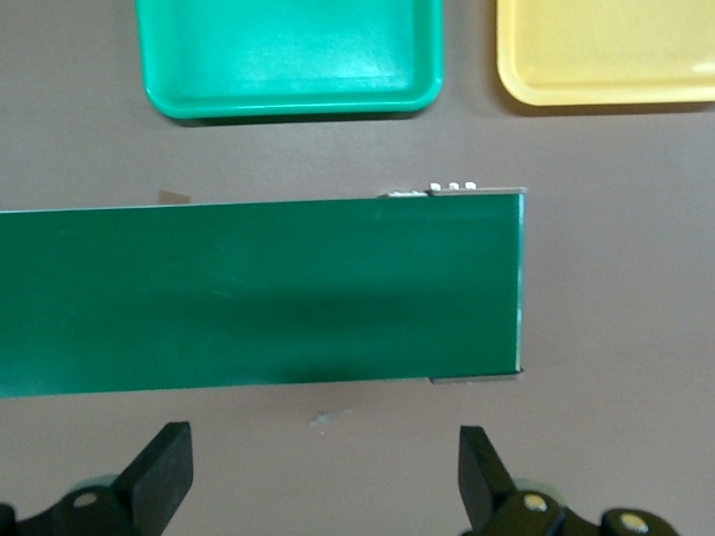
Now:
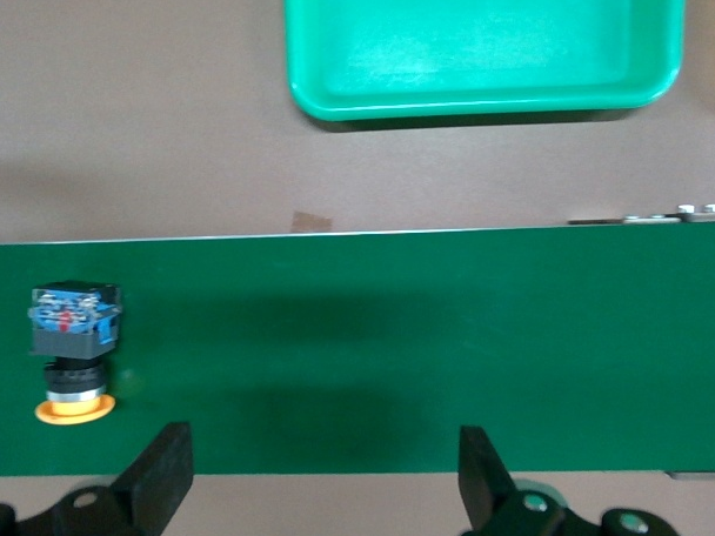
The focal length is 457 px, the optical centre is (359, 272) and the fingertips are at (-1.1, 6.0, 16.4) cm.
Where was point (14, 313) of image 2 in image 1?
out of view
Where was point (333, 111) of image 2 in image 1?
[180, 111]
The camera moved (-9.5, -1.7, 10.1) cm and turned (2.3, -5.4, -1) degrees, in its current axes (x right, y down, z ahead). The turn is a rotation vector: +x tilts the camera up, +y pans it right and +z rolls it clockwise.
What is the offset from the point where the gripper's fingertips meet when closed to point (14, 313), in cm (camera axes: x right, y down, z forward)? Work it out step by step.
In image 1: out of view, so can't triangulate
Depth by eye: about 27.8 cm
Right of the camera: about -21.3 cm
Down from the camera: about 2.5 cm
Offset = (right, down, depth) - fingertips = (-21.3, 2.5, 27.8) - (-1.1, 6.0, 16.4) = (-20.2, -3.5, 11.4) cm
Between the fingers? no
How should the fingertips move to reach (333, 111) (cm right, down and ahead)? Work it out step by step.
In image 1: (180, 111)
Lens distortion: small
Corrected for the turn = (180, 111) rotated by (-2.3, 5.4, 1) degrees = (233, 133)
Parallax in x = 233 - 333 = -100 px
Pixels from centre = 233 - 359 = -126 px
Depth = (focal length * move right - pixels from centre * move ahead) / parallax = (457 * (-9.5) - (-126) * 10.1) / (-100) = (-4341.5 - (-1272.6)) / (-100) = -3068.9 / (-100) = 30.7 cm
Right of the camera = (x - centre x) * depth / focal length = (333 - 359) * 30.7 / 457 = -1.7 cm
Down from the camera = (y - centre y) * depth / focal length = (111 - 272) * 30.7 / 457 = -10.8 cm
Offset = (right, down, depth) - fingertips = (-1.7, -10.8, 30.7) - (-1.1, 6.0, 16.4) = (-0.6, -16.8, 14.3) cm
Between the fingers? no
